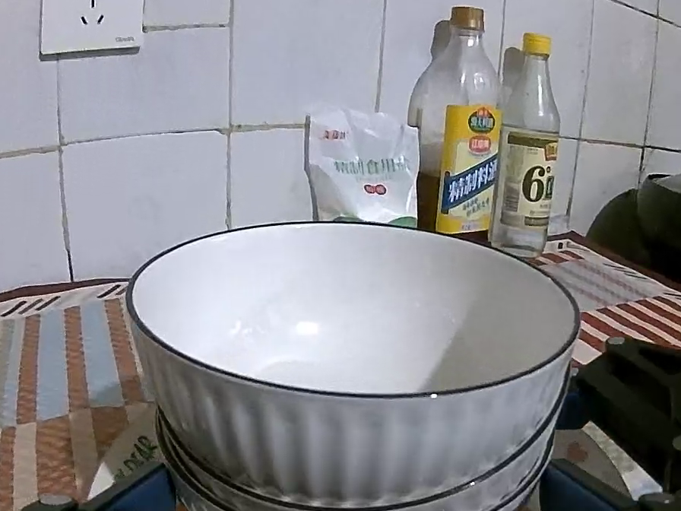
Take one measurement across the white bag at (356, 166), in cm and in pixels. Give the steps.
True size ≈ 11.0 cm
Opposite edges: (306, 165), (418, 169)
Apparent size = √((418 − 306)² + (169 − 165)²) = 112 px
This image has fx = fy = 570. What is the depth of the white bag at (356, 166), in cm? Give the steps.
Distance = focal length × true size ÷ apparent size = 570 × 11.0 ÷ 112 = 56.0 cm
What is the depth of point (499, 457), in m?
0.12
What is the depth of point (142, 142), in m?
0.45
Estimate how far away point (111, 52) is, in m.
0.40
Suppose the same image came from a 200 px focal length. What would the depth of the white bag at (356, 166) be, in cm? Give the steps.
Distance = focal length × true size ÷ apparent size = 200 × 11.0 ÷ 112 = 19.6 cm
